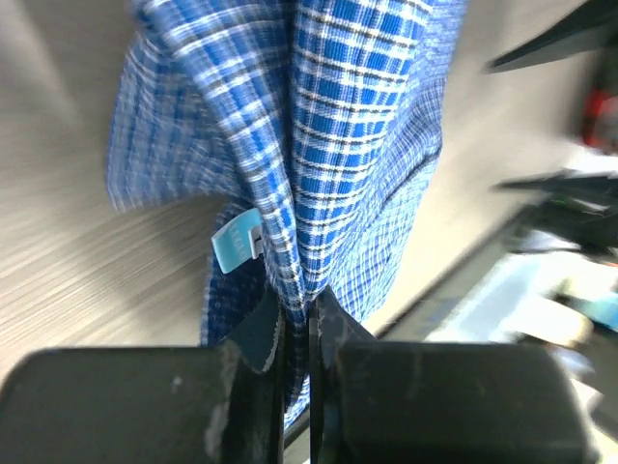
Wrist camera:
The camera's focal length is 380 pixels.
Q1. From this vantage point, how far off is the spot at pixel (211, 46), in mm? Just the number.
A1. 91

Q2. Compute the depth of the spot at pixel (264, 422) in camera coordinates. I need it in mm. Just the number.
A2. 61

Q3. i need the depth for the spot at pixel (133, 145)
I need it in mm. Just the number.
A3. 152

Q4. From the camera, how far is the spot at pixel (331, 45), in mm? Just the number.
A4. 90

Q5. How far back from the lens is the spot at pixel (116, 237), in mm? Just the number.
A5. 177

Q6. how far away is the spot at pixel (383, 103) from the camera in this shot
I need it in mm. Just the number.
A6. 101

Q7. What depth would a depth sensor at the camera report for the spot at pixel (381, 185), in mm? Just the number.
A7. 236

